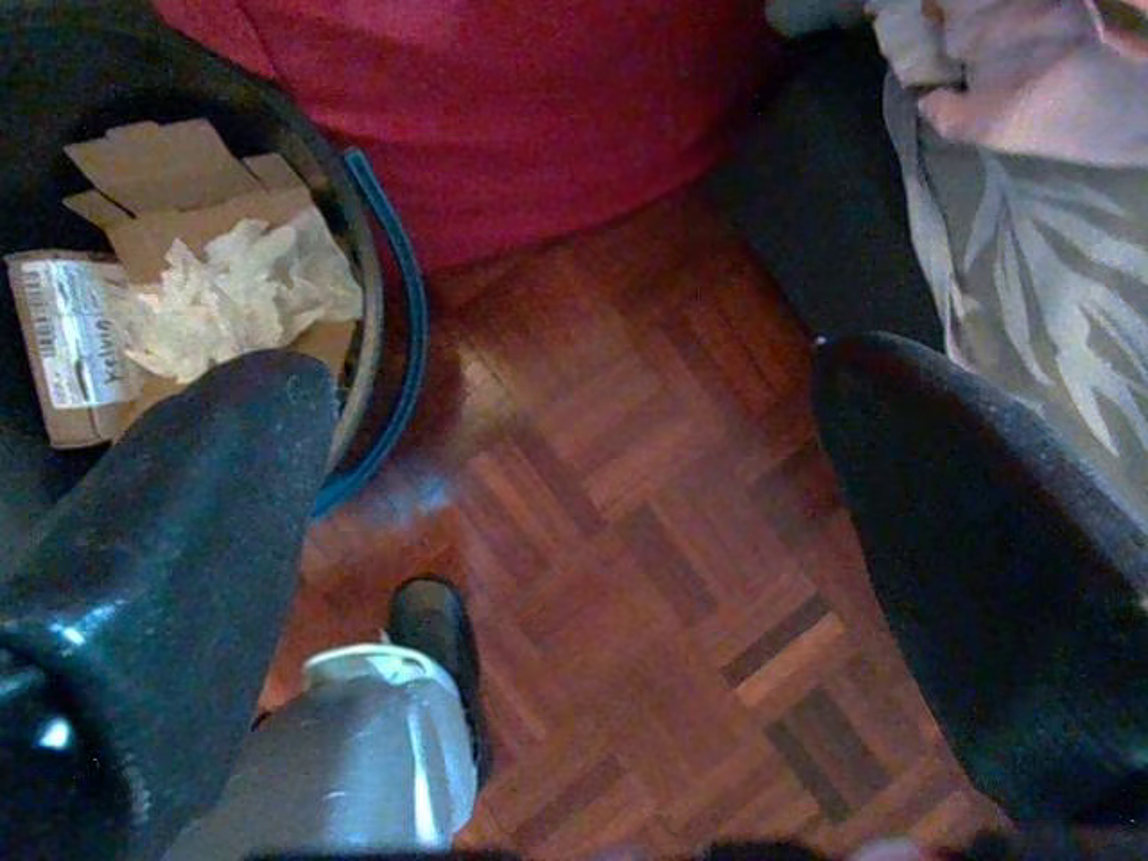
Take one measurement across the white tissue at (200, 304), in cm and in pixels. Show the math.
Actual size ≈ 15.9 cm
Opposite edges: (122, 335), (340, 251)
Size in pixels = √((340 − 122)² + (335 − 251)²) = 234 px
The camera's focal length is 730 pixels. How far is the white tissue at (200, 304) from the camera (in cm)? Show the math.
Depth = focal length × actual size / size in pixels = 730 × 15.9 / 234 = 49.6 cm
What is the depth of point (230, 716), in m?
0.07
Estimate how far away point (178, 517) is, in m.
0.06
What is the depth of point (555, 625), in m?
0.66
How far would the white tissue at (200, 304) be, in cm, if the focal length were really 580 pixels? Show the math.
Depth = focal length × actual size / size in pixels = 580 × 15.9 / 234 = 39.4 cm
